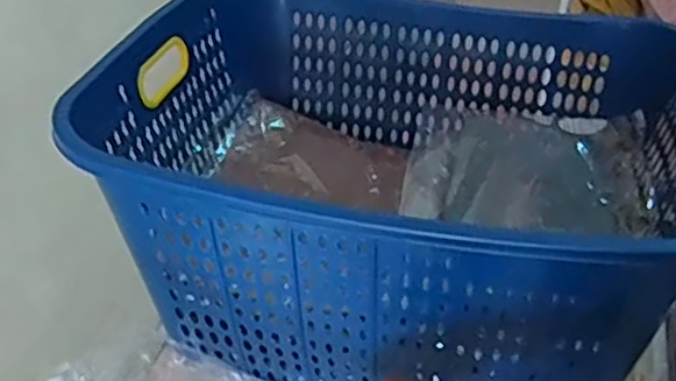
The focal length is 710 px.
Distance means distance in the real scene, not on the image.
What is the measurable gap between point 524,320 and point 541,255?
96 millimetres

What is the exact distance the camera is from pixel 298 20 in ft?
2.908

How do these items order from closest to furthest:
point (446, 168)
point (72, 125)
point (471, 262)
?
1. point (471, 262)
2. point (72, 125)
3. point (446, 168)

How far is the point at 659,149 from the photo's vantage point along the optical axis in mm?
750

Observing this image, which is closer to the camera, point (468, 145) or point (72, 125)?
point (72, 125)

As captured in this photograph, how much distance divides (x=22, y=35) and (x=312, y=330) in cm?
74.2

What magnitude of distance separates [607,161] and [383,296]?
0.363m

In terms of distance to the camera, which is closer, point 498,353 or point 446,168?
point 498,353

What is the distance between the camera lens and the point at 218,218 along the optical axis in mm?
572

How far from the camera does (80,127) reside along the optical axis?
0.617m

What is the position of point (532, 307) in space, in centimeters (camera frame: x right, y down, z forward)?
(15.8, 9.4, 56.2)

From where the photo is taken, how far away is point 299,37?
2.940ft

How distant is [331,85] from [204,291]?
366 mm

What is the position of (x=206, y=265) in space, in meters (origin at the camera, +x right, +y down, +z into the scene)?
(-0.110, 0.064, 0.622)

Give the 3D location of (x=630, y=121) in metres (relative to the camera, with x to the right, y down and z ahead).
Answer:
(0.345, -0.081, 0.806)

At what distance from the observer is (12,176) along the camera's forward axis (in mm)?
1125

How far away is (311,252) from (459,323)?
140 millimetres

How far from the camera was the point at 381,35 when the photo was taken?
2.875 feet

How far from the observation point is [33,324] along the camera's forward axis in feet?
3.964

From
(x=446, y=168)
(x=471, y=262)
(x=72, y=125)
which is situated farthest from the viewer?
(x=446, y=168)

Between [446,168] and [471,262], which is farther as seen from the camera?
[446,168]

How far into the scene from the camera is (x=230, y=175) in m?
0.843

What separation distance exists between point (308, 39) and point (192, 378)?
42.3 centimetres
